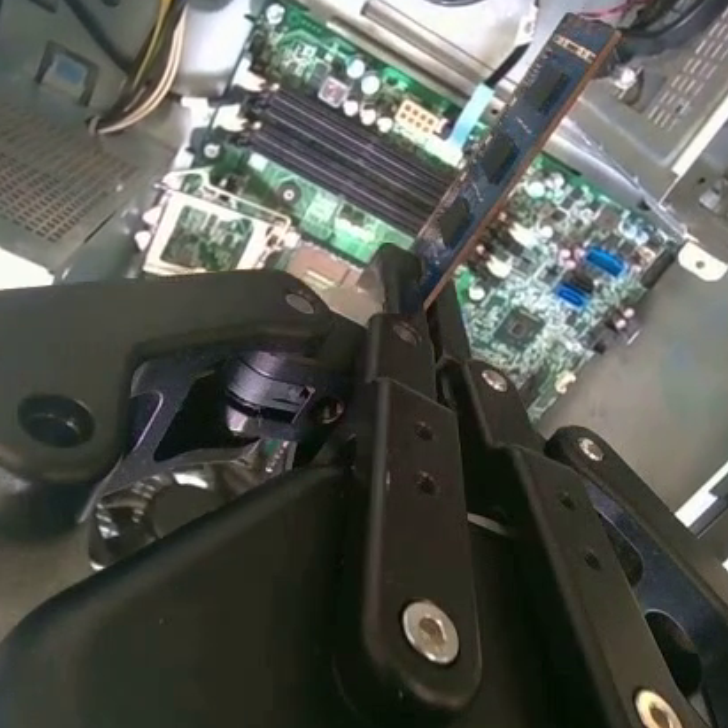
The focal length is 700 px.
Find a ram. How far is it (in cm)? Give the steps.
Location: (535, 112)
Edge pixels: (425, 261), (599, 21)
Apparent size = sqrt((599 - 425)^2 + (261 - 21)^2) = 296 px
Actual size: about 5.8 cm
Depth = focal length * actual size / apparent size = 700 * 5.8 / 296 = 13.7 cm
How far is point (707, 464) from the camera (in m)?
0.29
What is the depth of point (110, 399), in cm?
7.5
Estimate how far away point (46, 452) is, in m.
0.07
